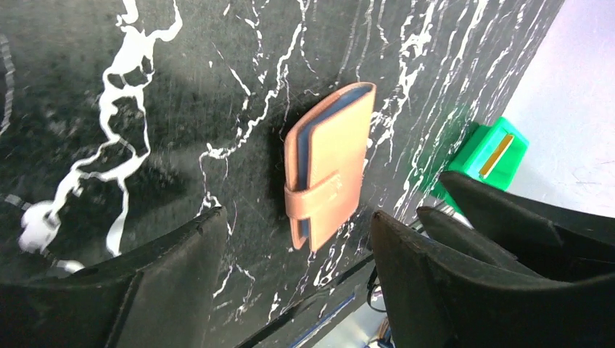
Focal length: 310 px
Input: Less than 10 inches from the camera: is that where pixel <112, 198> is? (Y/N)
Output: Y.
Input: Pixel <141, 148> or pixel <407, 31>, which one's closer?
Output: pixel <141, 148>
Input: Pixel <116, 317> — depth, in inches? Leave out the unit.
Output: 2.5
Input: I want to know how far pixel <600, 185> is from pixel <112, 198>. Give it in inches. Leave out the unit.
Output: 30.9
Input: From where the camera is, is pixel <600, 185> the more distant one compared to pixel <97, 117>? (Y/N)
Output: Y.
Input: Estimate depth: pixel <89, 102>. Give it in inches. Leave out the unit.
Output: 4.1
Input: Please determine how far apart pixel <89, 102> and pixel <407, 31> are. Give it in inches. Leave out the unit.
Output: 8.2
